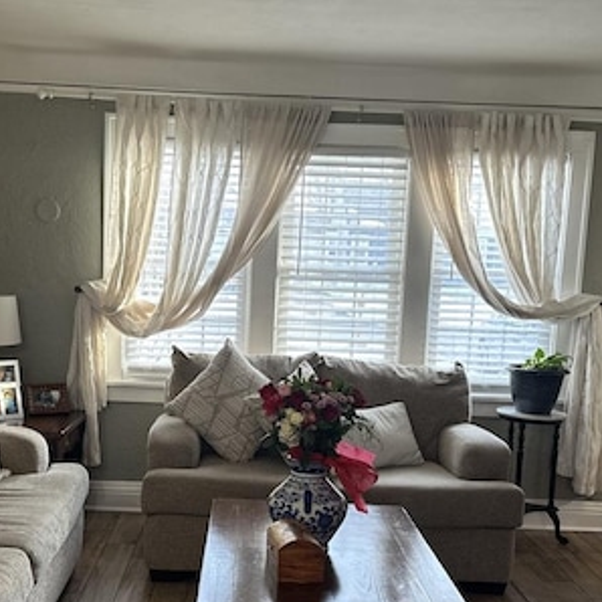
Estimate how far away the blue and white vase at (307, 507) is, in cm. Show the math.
Edges: (272, 488), (342, 524)
True size ~ 24.9 cm
Size in the image = sqrt((342 - 272)**2 + (524 - 488)**2) = 79 px
Focal length ~ 850 px
Depth = focal length * true size / size in the image = 850 * 24.9 / 79 = 267.9 cm
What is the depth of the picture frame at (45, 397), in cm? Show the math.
Edges: (25, 398), (69, 398)
True size ~ 24.5 cm
Size in the image = 69 - 25 = 44 px
Depth = focal length * true size / size in the image = 850 * 24.5 / 44 = 473.3 cm
